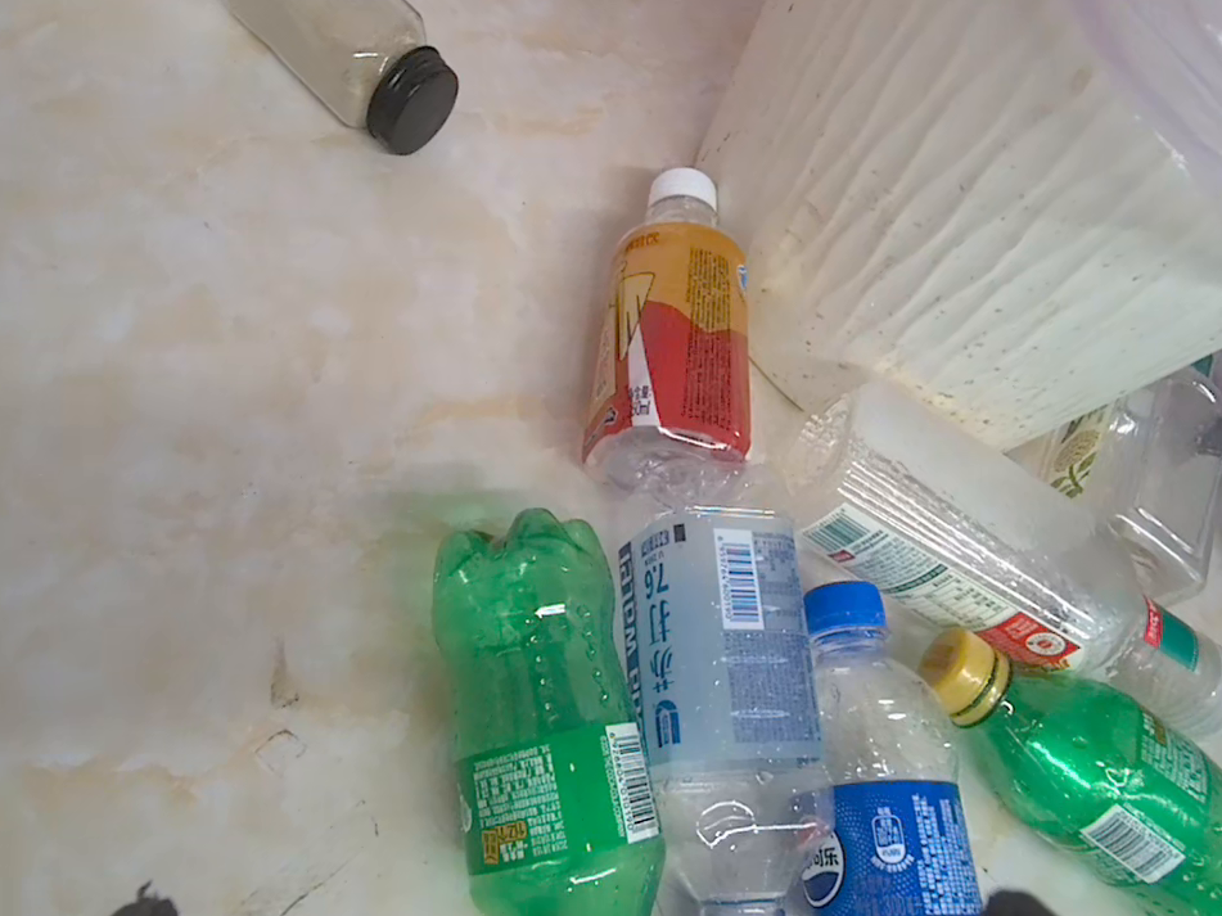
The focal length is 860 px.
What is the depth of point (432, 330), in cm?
35.2
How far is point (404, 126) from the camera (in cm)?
36.2
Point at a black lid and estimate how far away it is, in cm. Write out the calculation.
Location: (414, 103)
Endpoints: (375, 137), (447, 66)
Apparent span = sqrt((447 - 375)**2 + (137 - 66)**2) = 101 px
True span ~ 4.0 cm
Distance from the camera = focal length * true span / apparent span = 860 * 4.0 / 101 = 34.1 cm
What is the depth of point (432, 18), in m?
0.415
